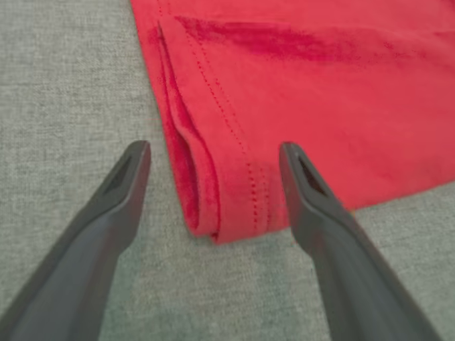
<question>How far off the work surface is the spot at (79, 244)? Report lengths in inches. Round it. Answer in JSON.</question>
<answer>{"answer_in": 2}</answer>
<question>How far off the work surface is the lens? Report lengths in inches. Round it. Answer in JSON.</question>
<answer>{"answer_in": 5}</answer>
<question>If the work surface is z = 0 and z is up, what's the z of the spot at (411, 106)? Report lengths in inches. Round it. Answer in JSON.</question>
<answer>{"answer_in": 0}</answer>
